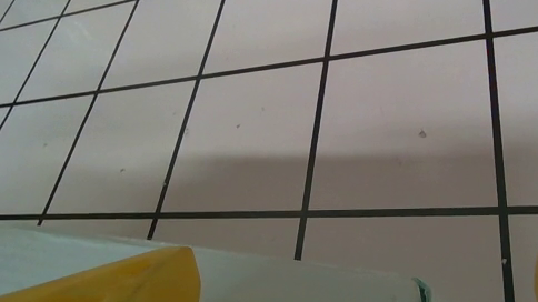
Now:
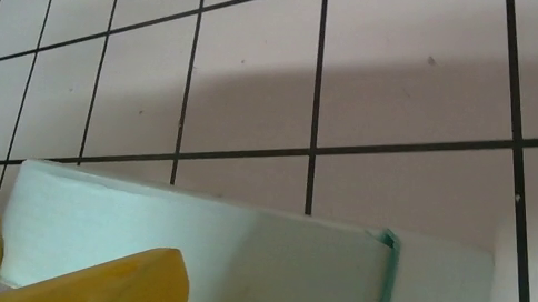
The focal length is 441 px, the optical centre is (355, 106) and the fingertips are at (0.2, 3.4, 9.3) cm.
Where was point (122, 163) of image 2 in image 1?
[93, 222]
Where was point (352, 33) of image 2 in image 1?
[349, 106]
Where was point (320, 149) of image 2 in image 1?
[312, 211]
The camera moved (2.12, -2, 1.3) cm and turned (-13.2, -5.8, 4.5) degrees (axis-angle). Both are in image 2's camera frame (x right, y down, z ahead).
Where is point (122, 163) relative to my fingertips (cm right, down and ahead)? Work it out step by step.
Same point in image 1: (93, 222)
Lens distortion: small
Without the rotation = (93, 222) rotated by (13.2, 5.8, -4.5) degrees = (163, 131)
Disparity in x = 163 − 122 = 41 px
Pixels from centre = 163 − 355 = -192 px
Depth = (focal length × move right − pixels from centre × move ahead) / disparity = (441 × 2.12 − (-192) × 1.3) / 41 = (934.92 − (-249.6)) / 41 = 1184.52 / 41 = 28.9 cm
Right of the camera = (x − centre x) × depth / focal length = (122 − 355) × 28.9 / 441 = -15.3 cm
Down from the camera = (y − centre y) × depth / focal length = (163 − 106) × 28.9 / 441 = 3.7 cm
From the fingertips = (right, down, depth) − fingertips = (-15.3, 3.7, 28.9) − (0.2, 3.4, 9.3) = (-15.5, 0.3, 19.6) cm
Would the fingertips close on that exact spot? no
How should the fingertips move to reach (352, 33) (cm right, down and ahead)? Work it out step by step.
Same point in image 1: (349, 106)
Lens distortion: small
Without the rotation = (349, 106) rotated by (13.2, 5.8, -4.5) degrees = (390, 1)
Disparity in x = 390 − 352 = 38 px
Pixels from centre = 390 − 355 = 35 px
Depth = (focal length × move right − pixels from centre × move ahead) / disparity = (441 × 2.12 − 35 × 1.3) / 38 = (934.92 − 45.5) / 38 = 889.42 / 38 = 23.4 cm
Right of the camera = (x − centre x) × depth / focal length = (352 − 355) × 23.4 / 441 = -0.2 cm
Down from the camera = (y − centre y) × depth / focal length = (33 − 106) × 23.4 / 441 = -3.9 cm
From the fingertips = (right, down, depth) − fingertips = (-0.2, -3.9, 23.4) − (0.2, 3.4, 9.3) = (-0.4, -7.3, 14.1) cm
Would the fingertips close on that exact spot? no
